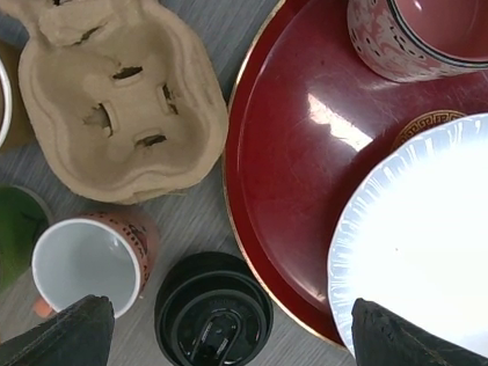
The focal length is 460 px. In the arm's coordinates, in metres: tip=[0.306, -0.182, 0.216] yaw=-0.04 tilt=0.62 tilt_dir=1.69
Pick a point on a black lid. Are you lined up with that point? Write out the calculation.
Black lid: pixel (212, 310)
Going straight down, the gripper lands at: (261, 205)
Gap right in the picture ≈ -0.031 m
Gap up in the picture ≈ -0.069 m
Picture right, in the arm's axes = (cos(yaw), sin(yaw)) = (cos(-0.04), sin(-0.04)) = (0.999, -0.040)
Picture up, in the arm's axes = (-sin(yaw), cos(yaw)) = (0.040, 0.999)
Move = gap right × picture right + gap up × picture up = -0.031 × (0.999, -0.040) + (-0.069) × (0.040, 0.999) = (-0.034, -0.068) m
Goal = tip + move = (0.306, -0.182) + (-0.034, -0.068) = (0.272, -0.250) m
Length of the move = √((-0.034)² + (-0.068)²) = 0.076 m
Lined up (within 0.02 m)? 0.076 ≥ 0.02, so no
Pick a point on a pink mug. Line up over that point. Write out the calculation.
Pink mug: pixel (480, 28)
Going straight down, the gripper lands at: (261, 205)
Gap right in the picture ≈ 0.133 m
Gap up in the picture ≈ 0.116 m
Picture right, in the arm's axes = (cos(yaw), sin(yaw)) = (cos(-0.04), sin(-0.04)) = (0.999, -0.040)
Picture up, in the arm's axes = (-sin(yaw), cos(yaw)) = (0.040, 0.999)
Move = gap right × picture right + gap up × picture up = 0.133 × (0.999, -0.040) + 0.116 × (0.040, 0.999) = (0.138, 0.111) m
Goal = tip + move = (0.306, -0.182) + (0.138, 0.111) = (0.444, -0.071) m
Length of the move = √(0.138² + 0.111²) = 0.177 m
Lined up before the move (within 0.02 m)? 0.177 ≥ 0.02, so no
